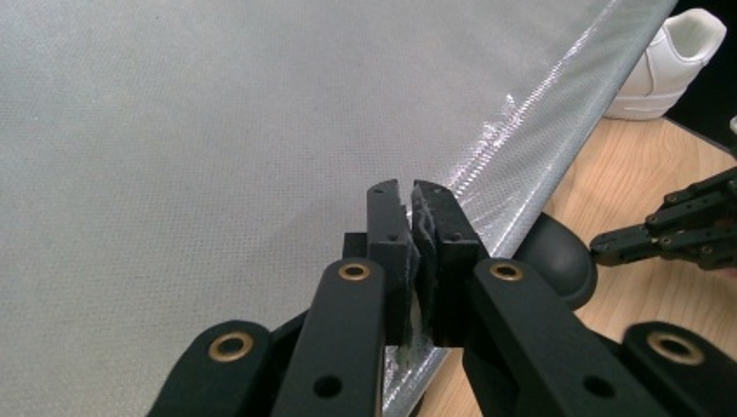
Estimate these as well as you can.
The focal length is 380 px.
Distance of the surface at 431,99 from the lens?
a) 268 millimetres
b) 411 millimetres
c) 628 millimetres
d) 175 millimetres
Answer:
d
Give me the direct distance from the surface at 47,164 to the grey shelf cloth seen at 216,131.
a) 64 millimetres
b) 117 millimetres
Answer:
a
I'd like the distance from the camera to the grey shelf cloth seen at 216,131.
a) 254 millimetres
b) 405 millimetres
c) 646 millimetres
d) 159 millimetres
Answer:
d
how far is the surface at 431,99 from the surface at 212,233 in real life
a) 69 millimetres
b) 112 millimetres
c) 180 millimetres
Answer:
b
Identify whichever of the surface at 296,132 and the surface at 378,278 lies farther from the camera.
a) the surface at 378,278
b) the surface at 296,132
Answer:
b
